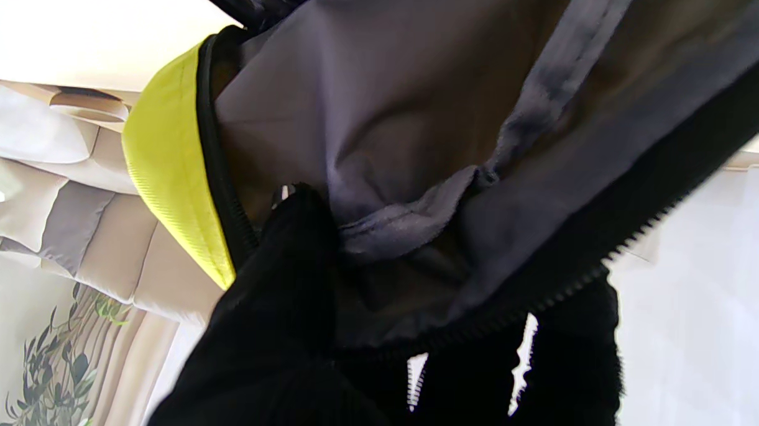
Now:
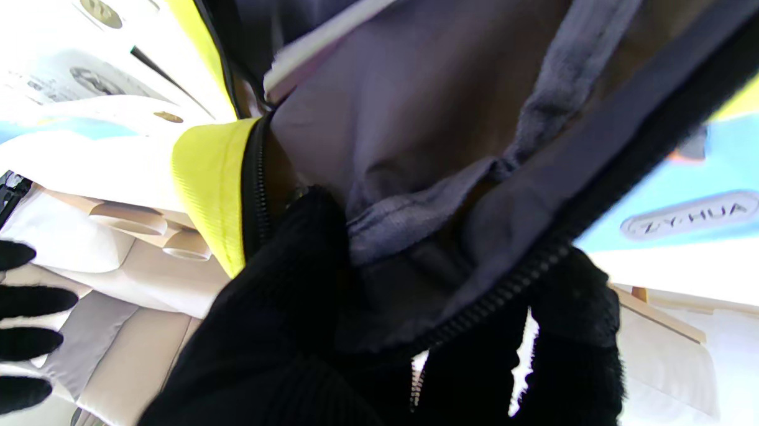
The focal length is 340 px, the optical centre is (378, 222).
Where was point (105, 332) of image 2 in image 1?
[89, 218]
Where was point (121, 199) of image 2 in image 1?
[74, 84]
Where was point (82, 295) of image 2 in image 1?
[60, 186]
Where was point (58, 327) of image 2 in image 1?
[45, 217]
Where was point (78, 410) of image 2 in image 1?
[77, 284]
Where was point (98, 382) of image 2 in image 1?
[90, 261]
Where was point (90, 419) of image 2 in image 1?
[88, 290]
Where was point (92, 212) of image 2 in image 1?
[51, 102]
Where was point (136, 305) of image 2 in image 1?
[112, 192]
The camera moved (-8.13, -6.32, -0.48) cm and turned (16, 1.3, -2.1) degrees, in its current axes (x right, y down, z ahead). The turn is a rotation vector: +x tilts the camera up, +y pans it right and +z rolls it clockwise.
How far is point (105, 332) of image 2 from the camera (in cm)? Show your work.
Match in image 1: (89, 218)
Lens distortion: small
Without the rotation = (89, 218) rotated by (-16, -1.3, 2.1) degrees = (64, 305)
Shift in x = 64 - 105 = -41 px
Pixels from centre = 64 - 378 = -314 px
Depth = (focal length * move right - pixels from centre * move ahead) / shift = (340 * (-8.13) - (-314) * (-0.48)) / (-41) = (-2764.2 - 150.72) / (-41) = -2914.92 / (-41) = 71.1 cm
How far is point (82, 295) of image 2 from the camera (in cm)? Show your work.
Match in image 1: (60, 186)
Lens distortion: small
Without the rotation = (60, 186) rotated by (-16, -1.3, 2.1) degrees = (43, 270)
Shift in x = 43 - 82 = -39 px
Pixels from centre = 43 - 378 = -335 px
Depth = (focal length * move right - pixels from centre * move ahead) / shift = (340 * (-8.13) - (-335) * (-0.48)) / (-39) = (-2764.2 - 160.8) / (-39) = -2925 / (-39) = 75.0 cm
